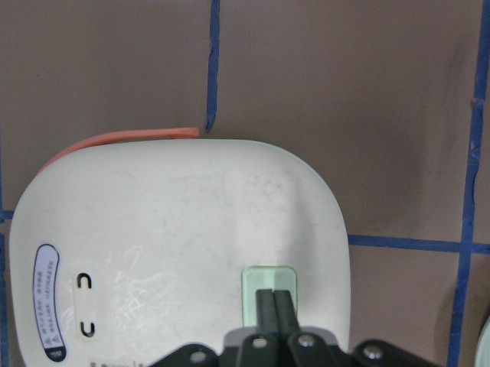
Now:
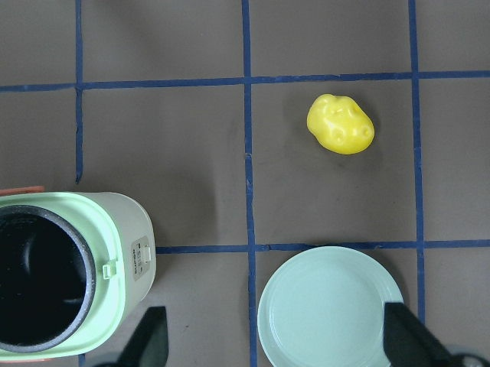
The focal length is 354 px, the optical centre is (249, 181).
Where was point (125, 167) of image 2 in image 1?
[279, 112]
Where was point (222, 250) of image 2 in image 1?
[419, 246]
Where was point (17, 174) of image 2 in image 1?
[123, 114]
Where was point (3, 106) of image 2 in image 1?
[107, 14]
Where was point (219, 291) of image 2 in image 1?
[407, 306]
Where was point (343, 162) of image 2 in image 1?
out of view
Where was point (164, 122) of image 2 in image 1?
[346, 44]
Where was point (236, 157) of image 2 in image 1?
[458, 104]
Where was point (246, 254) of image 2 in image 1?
[456, 255]
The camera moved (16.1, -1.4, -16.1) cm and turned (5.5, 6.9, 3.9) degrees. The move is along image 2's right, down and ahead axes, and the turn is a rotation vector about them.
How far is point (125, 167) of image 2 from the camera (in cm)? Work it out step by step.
Same point in image 1: (279, 112)
Lens distortion: small
Corrected for the turn = (279, 112) rotated by (-5.5, -6.9, -3.9) degrees = (233, 146)
Shift in x = 233 - 125 = 108 px
Pixels from centre = 233 - 249 = -16 px
Depth = (focal length * move right - pixels from centre * move ahead) / shift = (354 * 16.1 - (-16) * (-16.1)) / 108 = (5699.4 - 257.6) / 108 = 5441.8 / 108 = 50.4 cm
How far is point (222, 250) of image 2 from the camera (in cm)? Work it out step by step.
Same point in image 1: (419, 246)
Lens distortion: small
Corrected for the turn = (419, 246) rotated by (-5.5, -6.9, -3.9) degrees = (377, 268)
Shift in x = 377 - 222 = 155 px
Pixels from centre = 377 - 249 = 128 px
Depth = (focal length * move right - pixels from centre * move ahead) / shift = (354 * 16.1 - 128 * (-16.1)) / 155 = (5699.4 - (-2060.8)) / 155 = 7760.2 / 155 = 50.1 cm
